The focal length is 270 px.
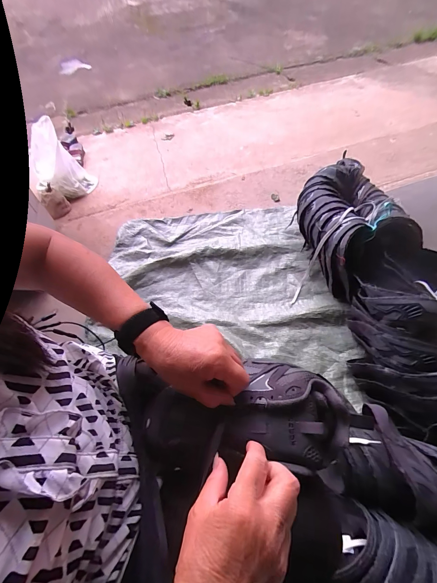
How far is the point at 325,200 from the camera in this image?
0.855m

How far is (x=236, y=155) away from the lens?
4.532 feet

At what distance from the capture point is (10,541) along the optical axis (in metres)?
0.176

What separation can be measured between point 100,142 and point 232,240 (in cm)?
106.1

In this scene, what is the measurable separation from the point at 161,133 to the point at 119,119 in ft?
1.222

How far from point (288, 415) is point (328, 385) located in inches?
2.82

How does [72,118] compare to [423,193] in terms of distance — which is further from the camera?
[72,118]

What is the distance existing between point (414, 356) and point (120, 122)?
186.8 centimetres

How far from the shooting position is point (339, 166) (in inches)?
35.83

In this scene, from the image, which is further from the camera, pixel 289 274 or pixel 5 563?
pixel 289 274

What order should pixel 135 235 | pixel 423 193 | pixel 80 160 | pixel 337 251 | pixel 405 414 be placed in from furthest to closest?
pixel 80 160, pixel 423 193, pixel 135 235, pixel 337 251, pixel 405 414

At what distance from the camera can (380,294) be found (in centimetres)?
66.2

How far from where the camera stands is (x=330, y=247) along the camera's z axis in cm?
80.8

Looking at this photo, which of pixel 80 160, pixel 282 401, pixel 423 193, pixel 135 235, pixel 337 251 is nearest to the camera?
pixel 282 401

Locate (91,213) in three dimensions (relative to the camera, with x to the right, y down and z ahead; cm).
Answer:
(-55.8, -34.4, 119.8)

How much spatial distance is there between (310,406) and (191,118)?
70.65 inches

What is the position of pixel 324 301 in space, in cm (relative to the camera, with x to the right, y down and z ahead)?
(34.0, 3.2, 87.2)

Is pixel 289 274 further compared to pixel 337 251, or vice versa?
pixel 289 274

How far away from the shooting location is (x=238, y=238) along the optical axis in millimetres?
1018

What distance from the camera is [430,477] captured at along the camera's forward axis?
507mm

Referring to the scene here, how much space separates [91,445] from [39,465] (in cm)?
7.6

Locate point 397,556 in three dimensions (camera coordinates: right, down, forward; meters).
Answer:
(0.298, 0.442, 0.453)

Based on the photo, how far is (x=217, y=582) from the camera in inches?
7.55
